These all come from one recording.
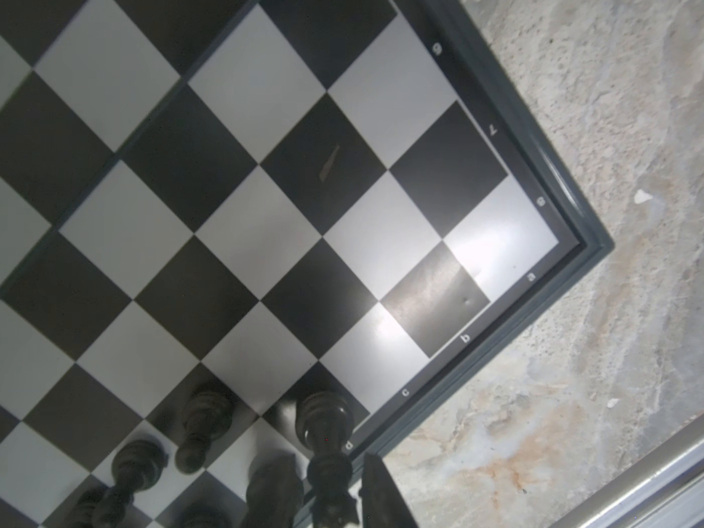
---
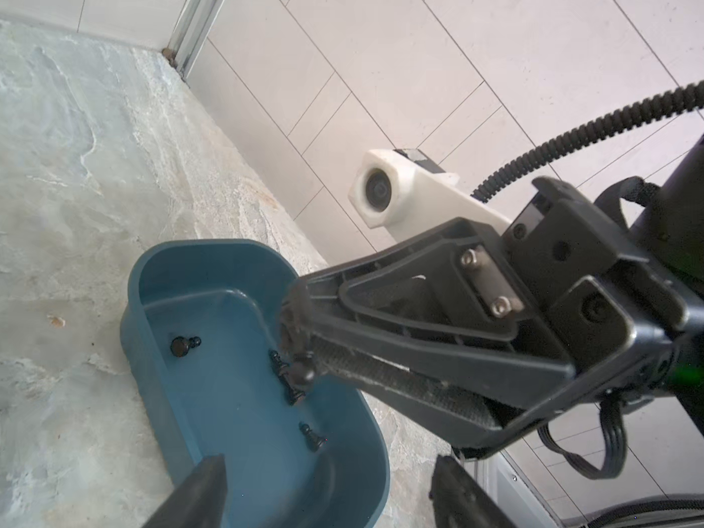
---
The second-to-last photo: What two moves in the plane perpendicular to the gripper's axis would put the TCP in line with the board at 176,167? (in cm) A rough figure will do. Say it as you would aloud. left four centimetres, up seven centimetres
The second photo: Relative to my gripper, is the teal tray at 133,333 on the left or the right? left
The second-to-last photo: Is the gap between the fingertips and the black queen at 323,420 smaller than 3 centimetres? yes
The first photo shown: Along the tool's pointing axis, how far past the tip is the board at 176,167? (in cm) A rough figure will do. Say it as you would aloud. four centimetres
